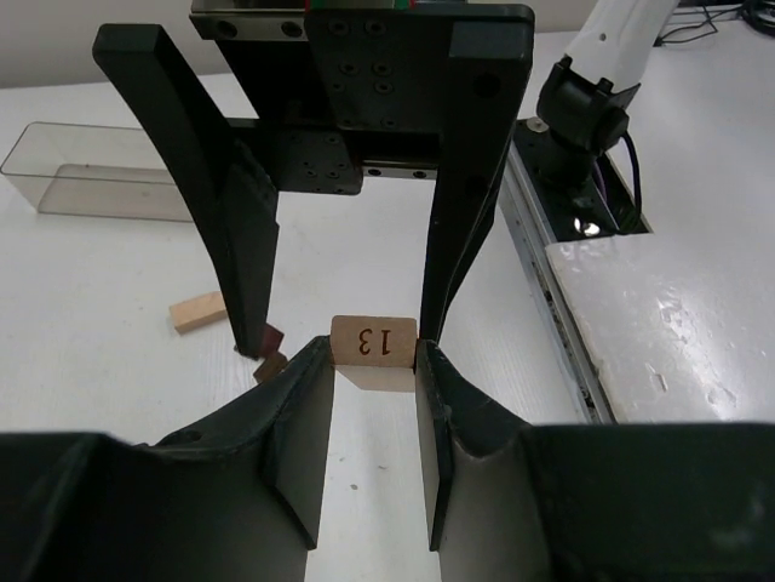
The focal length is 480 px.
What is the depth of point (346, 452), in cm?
9.2
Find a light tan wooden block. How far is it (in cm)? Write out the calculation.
Position in the image: (365, 340)
Edge pixels: (330, 339), (415, 343)
Apparent size = √((415 − 330)² + (343 − 339)²) = 85 px
Physical size ≈ 2.5 cm
Depth = focal length × physical size / apparent size = 480 × 2.5 / 85 = 14.1 cm
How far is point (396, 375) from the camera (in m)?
0.109
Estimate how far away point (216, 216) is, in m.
0.167
